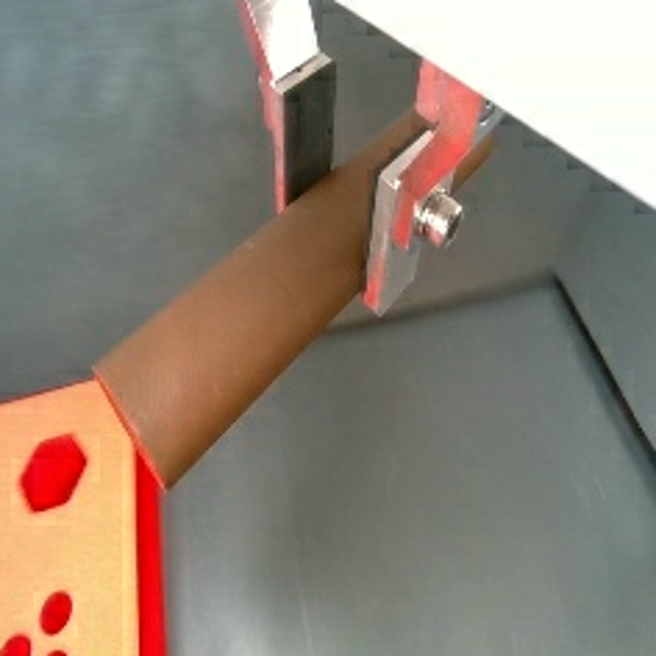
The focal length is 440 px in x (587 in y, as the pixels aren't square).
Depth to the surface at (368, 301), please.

14.0 cm.

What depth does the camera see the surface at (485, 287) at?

36.0 cm.

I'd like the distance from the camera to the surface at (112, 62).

27.8 cm.

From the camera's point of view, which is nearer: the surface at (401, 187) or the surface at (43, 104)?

The surface at (401, 187).

